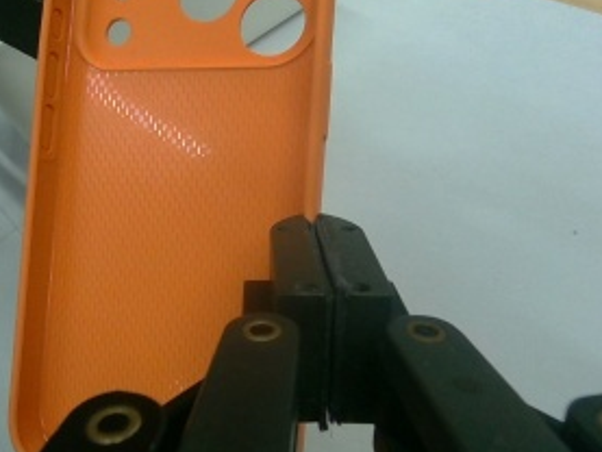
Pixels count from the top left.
[INFO] the surface at (444, 51) distance from lens (meters): 0.348
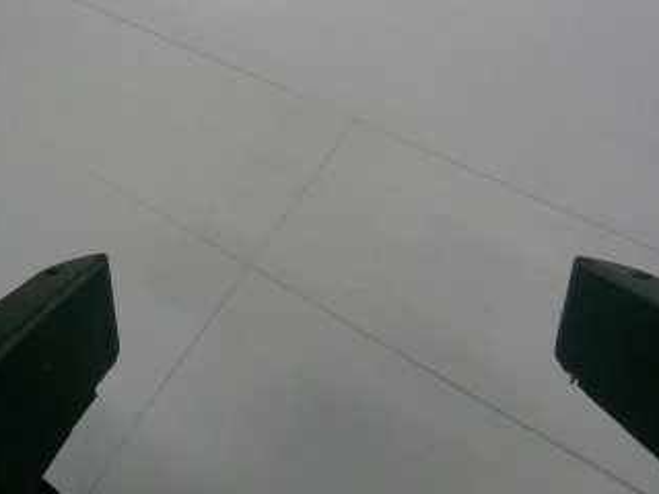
[INFO] the surface at (581, 315) distance from lens (meters): 0.088
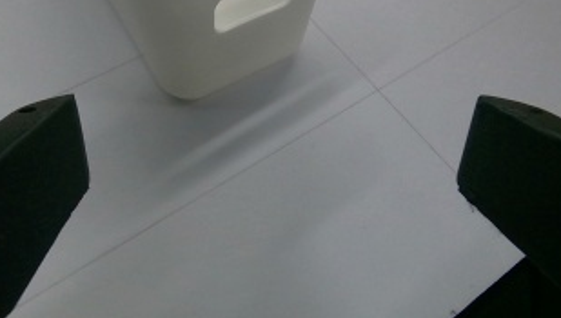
[INFO] the surface at (195, 19) distance from lens (meters): 0.151
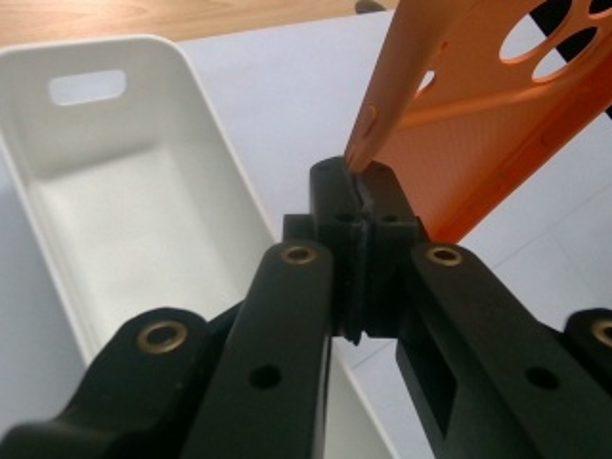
[INFO] the surface at (8, 180) distance from lens (meters): 0.264
